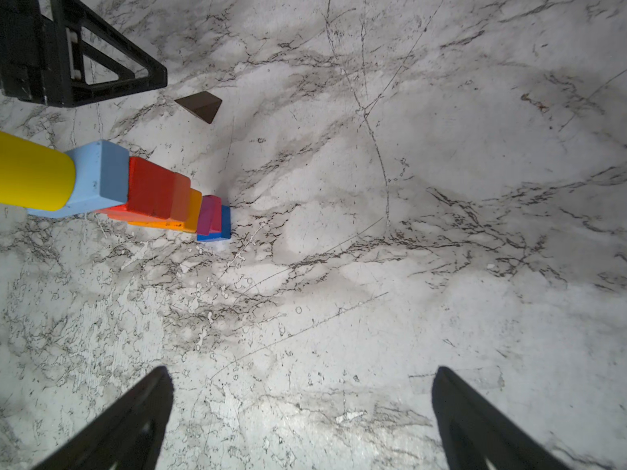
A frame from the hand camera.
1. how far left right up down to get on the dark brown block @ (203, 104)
Left 0.098 m, up 0.072 m
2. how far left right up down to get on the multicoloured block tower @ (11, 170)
Left 0.125 m, up 0.057 m
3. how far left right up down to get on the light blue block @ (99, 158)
Left 0.100 m, up 0.057 m
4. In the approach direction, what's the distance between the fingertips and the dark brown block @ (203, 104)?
0.238 m
